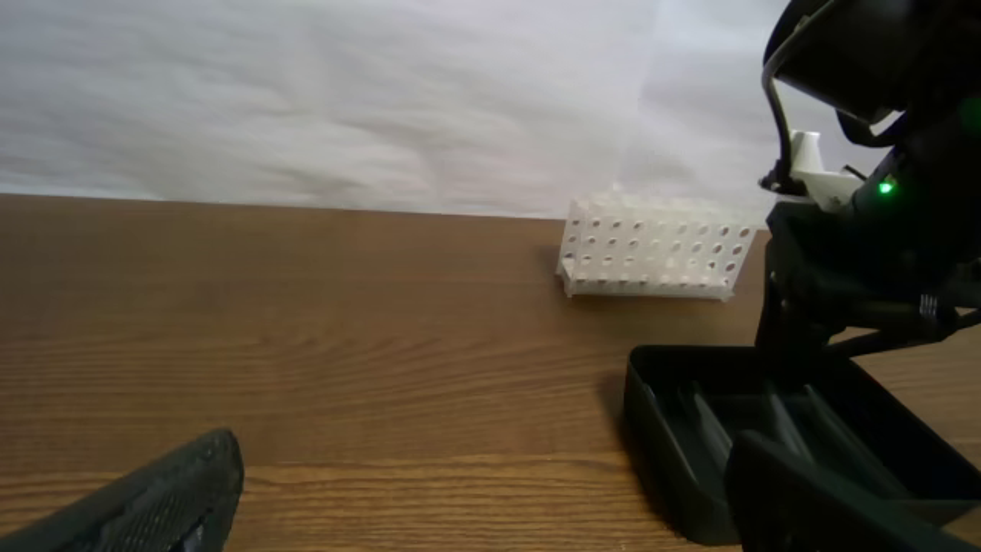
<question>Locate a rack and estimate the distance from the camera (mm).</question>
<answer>(x=659, y=244), 485 mm</answer>
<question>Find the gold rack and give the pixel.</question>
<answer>not in this picture</answer>
